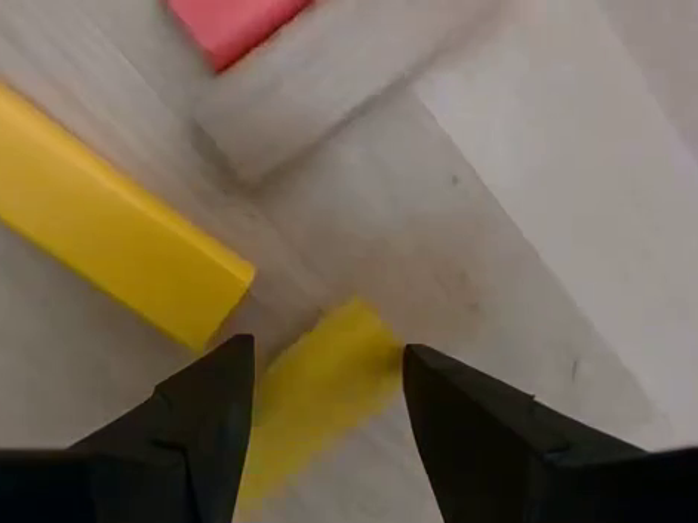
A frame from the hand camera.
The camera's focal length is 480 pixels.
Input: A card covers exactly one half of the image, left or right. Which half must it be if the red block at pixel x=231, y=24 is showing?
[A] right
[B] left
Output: A
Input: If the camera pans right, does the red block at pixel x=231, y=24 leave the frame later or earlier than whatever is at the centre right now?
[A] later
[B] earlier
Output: B
